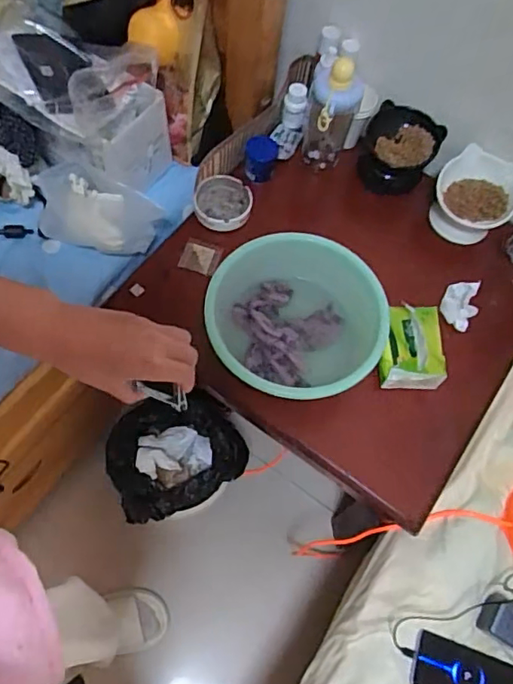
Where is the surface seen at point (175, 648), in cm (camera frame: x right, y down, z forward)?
(-16.7, 63.8, 111.4)

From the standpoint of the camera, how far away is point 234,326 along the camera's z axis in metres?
0.855

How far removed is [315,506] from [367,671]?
446mm

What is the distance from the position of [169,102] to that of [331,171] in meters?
0.306

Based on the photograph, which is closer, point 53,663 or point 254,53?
point 53,663

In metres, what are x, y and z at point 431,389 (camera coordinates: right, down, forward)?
(0.267, 0.074, 0.849)

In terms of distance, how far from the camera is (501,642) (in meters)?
0.761

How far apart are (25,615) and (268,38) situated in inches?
34.58

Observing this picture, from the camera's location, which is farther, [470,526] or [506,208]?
[506,208]

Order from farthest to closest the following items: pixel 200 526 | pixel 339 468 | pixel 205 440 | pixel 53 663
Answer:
pixel 200 526 > pixel 205 440 > pixel 339 468 > pixel 53 663

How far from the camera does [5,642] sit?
0.294 m

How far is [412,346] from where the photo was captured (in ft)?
2.663

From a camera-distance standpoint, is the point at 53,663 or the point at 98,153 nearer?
the point at 53,663

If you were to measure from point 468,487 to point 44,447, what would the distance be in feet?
2.468

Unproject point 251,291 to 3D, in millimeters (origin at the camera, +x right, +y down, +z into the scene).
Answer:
(-9, -79, 869)

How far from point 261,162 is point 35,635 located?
80.0 centimetres

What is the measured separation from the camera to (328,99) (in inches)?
34.13

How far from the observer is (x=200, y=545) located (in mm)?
1177

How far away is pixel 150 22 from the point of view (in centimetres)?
84.9

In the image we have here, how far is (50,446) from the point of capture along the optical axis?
1.042m

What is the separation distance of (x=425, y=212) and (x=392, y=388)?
347 mm

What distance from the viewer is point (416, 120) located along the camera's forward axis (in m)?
0.961

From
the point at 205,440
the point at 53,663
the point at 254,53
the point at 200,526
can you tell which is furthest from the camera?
the point at 200,526
